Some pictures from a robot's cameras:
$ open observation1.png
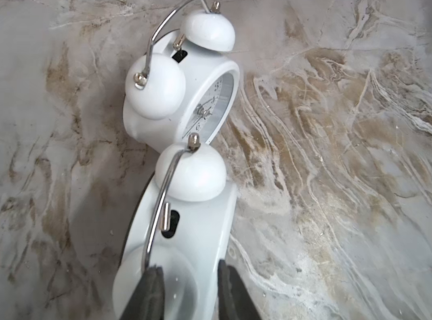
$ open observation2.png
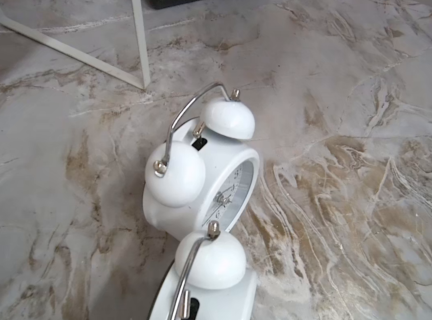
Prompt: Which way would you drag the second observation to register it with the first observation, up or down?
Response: Up.

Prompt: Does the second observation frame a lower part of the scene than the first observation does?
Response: No.

